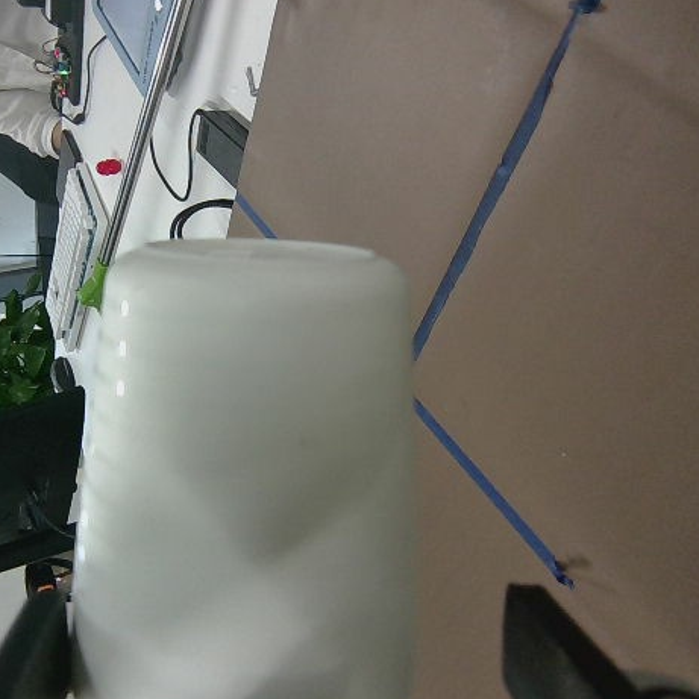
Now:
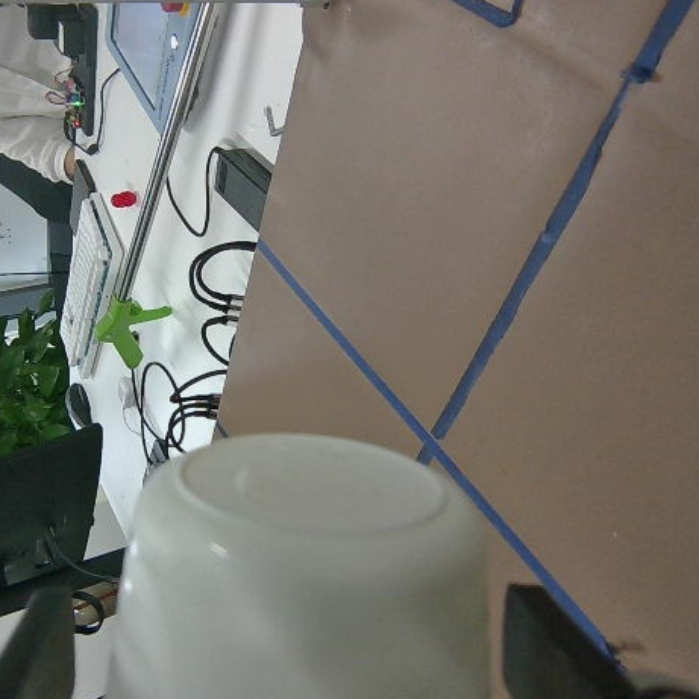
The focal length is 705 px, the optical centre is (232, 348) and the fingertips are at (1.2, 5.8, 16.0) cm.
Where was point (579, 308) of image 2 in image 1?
[533, 238]
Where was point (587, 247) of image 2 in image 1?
[539, 177]
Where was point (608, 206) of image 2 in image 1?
[558, 136]
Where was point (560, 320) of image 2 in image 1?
[514, 251]
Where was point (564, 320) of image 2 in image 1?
[518, 250]
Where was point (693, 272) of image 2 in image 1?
[634, 194]
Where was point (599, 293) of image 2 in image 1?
[550, 221]
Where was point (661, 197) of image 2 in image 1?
[605, 123]
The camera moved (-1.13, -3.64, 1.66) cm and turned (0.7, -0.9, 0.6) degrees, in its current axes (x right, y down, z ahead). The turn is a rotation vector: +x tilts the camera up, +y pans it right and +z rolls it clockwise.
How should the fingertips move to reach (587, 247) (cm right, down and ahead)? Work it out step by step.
In image 1: (539, 177)
Lens distortion: small
Without the rotation = (539, 177) rotated by (-0.7, 0.9, -0.6) degrees = (550, 182)
Disparity in y = 182 − 247 = -65 px
Pixels from centre = 182 − 348 = -166 px
Depth = (focal length × move down − pixels from centre × move ahead) / disparity = (705 × (-3.64) − (-166) × 1.66) / (-65) = (-2566.2 − (-275.56)) / (-65) = -2290.64 / (-65) = 35.2 cm
Right of the camera = (x − centre x) × depth / focal length = (587 − 232) × 35.2 / 705 = 17.7 cm
Down from the camera = (y − centre y) × depth / focal length = (247 − 348) × 35.2 / 705 = -5.0 cm
Offset = (right, down, depth) − fingertips = (17.7, -5.0, 35.2) − (1.2, 5.8, 16.0) = (16.5, -10.8, 19.2) cm
Between the fingers? no
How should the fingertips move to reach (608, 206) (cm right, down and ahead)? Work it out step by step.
In image 1: (558, 136)
Lens distortion: small
Without the rotation = (558, 136) rotated by (-0.7, 0.9, -0.6) degrees = (568, 140)
Disparity in y = 140 − 206 = -66 px
Pixels from centre = 140 − 348 = -208 px
Depth = (focal length × move down − pixels from centre × move ahead) / disparity = (705 × (-3.64) − (-208) × 1.66) / (-66) = (-2566.2 − (-345.28)) / (-66) = -2220.92 / (-66) = 33.7 cm
Right of the camera = (x − centre x) × depth / focal length = (608 − 232) × 33.7 / 705 = 18.0 cm
Down from the camera = (y − centre y) × depth / focal length = (206 − 348) × 33.7 / 705 = -6.8 cm
Offset = (right, down, depth) − fingertips = (18.0, -6.8, 33.7) − (1.2, 5.8, 16.0) = (16.8, -12.6, 17.7) cm
Between the fingers? no
